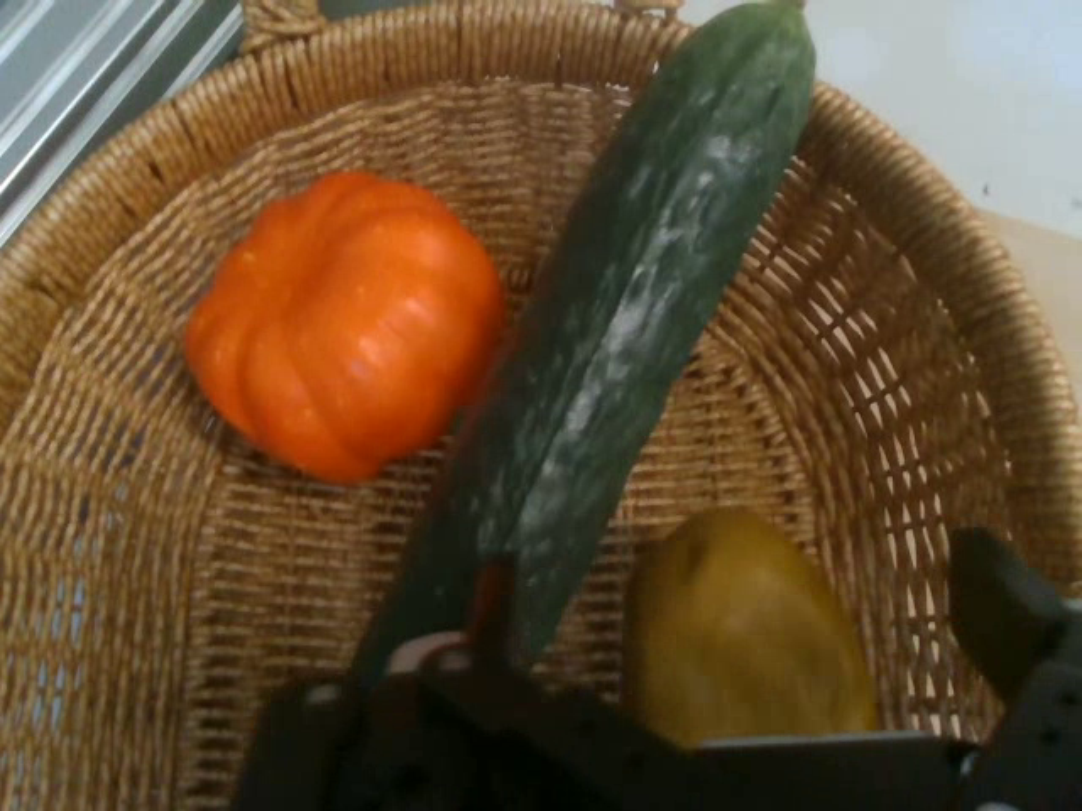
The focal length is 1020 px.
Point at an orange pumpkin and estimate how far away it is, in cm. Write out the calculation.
Position in the image: (347, 321)
Opposite edges: (241, 433), (458, 217)
Apparent size = √((458 − 241)² + (433 − 217)²) = 306 px
Real size ≈ 7.6 cm
Distance from the camera = focal length × real size / apparent size = 1020 × 7.6 / 306 = 25.3 cm
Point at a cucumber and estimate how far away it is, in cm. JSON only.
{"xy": [626, 340], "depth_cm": 21.0}
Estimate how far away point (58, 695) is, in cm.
25.5
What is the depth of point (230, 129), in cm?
26.1
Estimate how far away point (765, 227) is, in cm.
27.7
